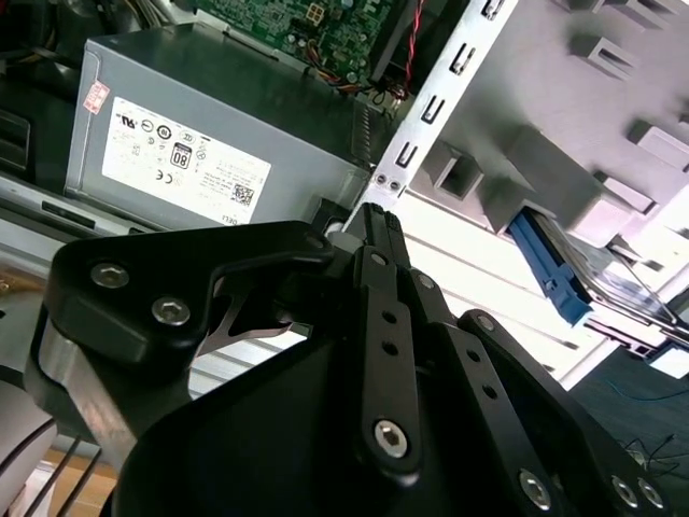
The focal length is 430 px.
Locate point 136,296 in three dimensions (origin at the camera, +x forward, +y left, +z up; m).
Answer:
(0.074, 0.036, -0.007)

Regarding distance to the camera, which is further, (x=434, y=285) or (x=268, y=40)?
(x=268, y=40)

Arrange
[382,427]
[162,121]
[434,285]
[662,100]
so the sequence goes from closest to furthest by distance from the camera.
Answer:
1. [382,427]
2. [434,285]
3. [162,121]
4. [662,100]

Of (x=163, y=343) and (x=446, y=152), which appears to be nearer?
(x=163, y=343)

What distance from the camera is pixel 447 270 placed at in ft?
1.406

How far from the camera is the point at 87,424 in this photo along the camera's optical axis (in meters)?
0.074

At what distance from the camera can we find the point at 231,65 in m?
0.256

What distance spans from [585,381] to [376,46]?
1781mm

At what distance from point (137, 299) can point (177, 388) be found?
17mm

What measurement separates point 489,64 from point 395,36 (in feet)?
0.588

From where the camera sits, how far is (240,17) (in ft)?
0.986

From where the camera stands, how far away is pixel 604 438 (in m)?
0.088

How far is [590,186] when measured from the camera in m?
0.236

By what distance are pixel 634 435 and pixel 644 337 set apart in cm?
200.1

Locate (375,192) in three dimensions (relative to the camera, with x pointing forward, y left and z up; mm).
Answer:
(198, -15, 30)

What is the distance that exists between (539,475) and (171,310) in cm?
6.7

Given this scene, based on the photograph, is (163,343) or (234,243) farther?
(234,243)

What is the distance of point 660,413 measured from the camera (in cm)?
173.0

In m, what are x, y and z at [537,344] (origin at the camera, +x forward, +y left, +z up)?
(0.477, -0.219, -0.099)

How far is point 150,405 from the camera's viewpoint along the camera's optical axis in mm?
69

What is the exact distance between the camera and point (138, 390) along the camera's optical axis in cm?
7.1

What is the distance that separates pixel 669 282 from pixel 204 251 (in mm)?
491

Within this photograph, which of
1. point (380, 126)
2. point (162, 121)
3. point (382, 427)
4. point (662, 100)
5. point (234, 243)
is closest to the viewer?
point (382, 427)
